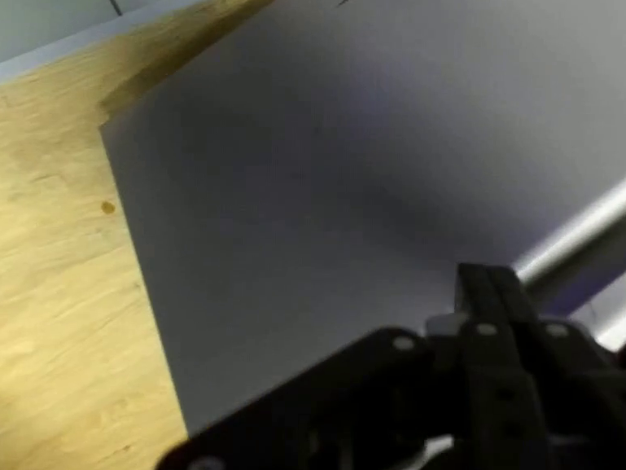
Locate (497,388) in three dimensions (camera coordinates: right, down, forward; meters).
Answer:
(0.032, 0.027, 0.100)

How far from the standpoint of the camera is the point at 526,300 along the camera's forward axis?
140 millimetres

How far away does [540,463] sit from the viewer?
0.274 feet

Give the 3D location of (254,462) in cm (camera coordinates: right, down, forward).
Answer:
(-0.9, 3.5, 9.1)

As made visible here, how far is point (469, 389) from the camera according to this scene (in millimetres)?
101

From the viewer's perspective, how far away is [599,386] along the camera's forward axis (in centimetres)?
10.0

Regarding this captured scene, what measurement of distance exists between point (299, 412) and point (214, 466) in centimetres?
1.7

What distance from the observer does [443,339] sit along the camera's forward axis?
5.16 inches

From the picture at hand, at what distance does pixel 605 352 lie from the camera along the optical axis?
4.88 inches

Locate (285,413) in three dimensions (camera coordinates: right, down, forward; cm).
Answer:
(-0.5, 3.0, 10.1)

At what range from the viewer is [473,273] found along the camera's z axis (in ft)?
0.516

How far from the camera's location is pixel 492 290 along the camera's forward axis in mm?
146

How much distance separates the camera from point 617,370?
106 millimetres
